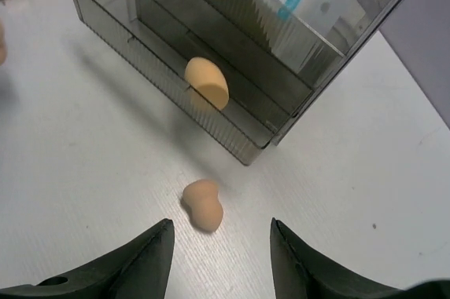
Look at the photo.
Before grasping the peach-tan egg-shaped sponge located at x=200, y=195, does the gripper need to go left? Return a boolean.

true

